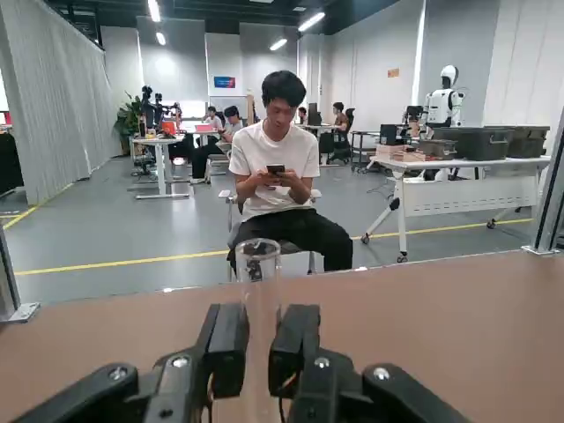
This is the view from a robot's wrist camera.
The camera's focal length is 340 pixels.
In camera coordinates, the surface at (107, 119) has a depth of 6.52 m.
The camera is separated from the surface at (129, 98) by 6.28 m.
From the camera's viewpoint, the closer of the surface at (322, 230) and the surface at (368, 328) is the surface at (368, 328).
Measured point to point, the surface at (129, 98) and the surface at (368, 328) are 6.89 m apart.
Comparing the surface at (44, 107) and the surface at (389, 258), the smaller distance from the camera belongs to the surface at (389, 258).
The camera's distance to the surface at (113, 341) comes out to 0.50 m.
